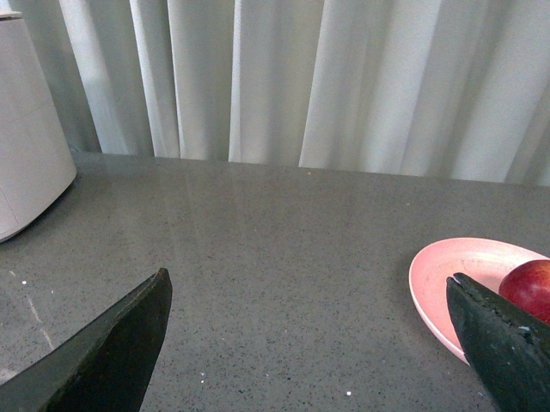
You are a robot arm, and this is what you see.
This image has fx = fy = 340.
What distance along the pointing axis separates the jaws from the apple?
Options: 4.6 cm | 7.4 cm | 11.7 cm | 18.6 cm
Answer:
18.6 cm
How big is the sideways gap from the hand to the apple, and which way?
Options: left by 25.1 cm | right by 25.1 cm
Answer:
right by 25.1 cm
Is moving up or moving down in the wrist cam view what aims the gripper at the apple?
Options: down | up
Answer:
down
